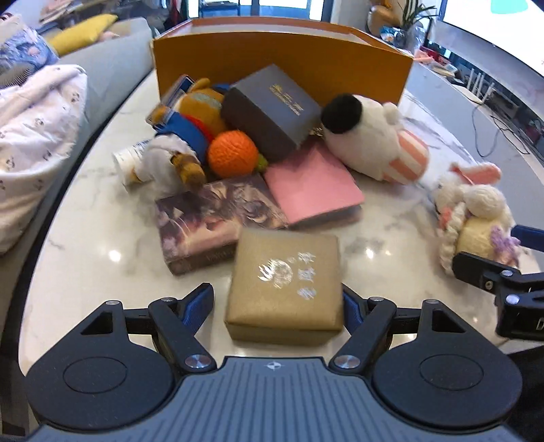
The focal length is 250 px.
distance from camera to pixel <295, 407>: 0.044 m
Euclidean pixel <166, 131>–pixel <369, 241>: 0.160 m
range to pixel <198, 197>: 0.161 m
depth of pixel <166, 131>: 0.149 m
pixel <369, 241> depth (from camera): 0.175 m
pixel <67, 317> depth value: 0.130 m
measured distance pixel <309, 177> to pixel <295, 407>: 0.161 m
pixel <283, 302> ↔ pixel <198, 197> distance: 0.092 m
